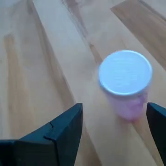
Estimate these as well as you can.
In the gripper frame, what's the up/down move from the current aim to the pink medicine bottle at (125,83), in centimetres? Use signs: + is down. -3.1
